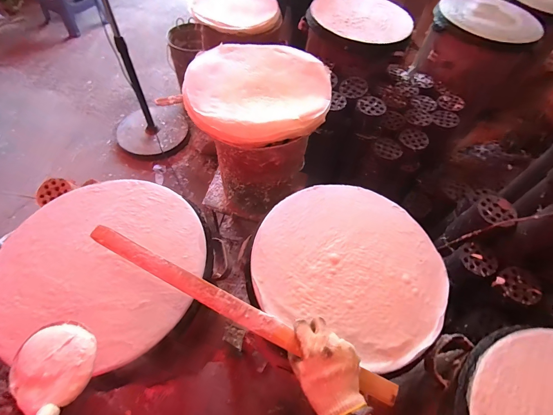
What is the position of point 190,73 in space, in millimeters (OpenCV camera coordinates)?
(-223, -348, 765)

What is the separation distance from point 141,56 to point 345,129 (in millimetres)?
1607

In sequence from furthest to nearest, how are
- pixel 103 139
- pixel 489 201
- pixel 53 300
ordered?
pixel 103 139 → pixel 489 201 → pixel 53 300

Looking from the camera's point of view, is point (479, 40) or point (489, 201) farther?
point (479, 40)

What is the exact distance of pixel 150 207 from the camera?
0.617 m

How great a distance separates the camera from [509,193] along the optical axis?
909mm

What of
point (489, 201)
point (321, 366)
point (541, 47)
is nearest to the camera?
point (321, 366)

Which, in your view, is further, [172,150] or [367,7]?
[172,150]

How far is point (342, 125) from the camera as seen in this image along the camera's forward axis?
1.032 meters

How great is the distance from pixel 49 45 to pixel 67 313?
2.378 metres

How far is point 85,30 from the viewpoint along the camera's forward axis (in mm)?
2138

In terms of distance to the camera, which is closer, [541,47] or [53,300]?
[53,300]

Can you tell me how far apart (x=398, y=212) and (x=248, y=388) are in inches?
36.71

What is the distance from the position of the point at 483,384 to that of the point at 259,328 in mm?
375

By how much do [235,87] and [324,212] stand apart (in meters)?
0.413

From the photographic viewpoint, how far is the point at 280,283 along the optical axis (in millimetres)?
548

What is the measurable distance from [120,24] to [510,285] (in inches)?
102.98

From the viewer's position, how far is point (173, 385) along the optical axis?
1.173 meters

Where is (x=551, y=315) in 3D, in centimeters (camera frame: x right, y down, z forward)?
(67.2, 26.5, 72.2)

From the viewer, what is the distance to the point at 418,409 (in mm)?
628

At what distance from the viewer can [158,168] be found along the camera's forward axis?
1614mm

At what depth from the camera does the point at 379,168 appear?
1061 mm

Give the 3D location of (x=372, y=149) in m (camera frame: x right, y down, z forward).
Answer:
(0.340, -0.205, 1.048)
